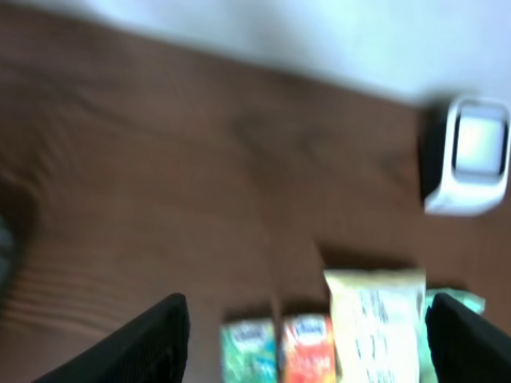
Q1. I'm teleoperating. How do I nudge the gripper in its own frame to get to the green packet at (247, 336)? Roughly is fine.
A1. That's 2 inches left, 8 inches down and 7 inches forward.

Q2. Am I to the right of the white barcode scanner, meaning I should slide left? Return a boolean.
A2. False

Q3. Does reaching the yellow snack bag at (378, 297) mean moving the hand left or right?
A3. right

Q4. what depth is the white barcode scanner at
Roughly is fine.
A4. 16 inches, roughly.

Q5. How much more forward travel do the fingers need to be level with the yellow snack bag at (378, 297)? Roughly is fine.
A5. Still 8 inches.

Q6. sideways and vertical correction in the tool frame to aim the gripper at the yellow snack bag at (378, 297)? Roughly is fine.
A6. Aligning the claw with the yellow snack bag at (378, 297) in the gripper's frame takes 3 inches right and 7 inches down.

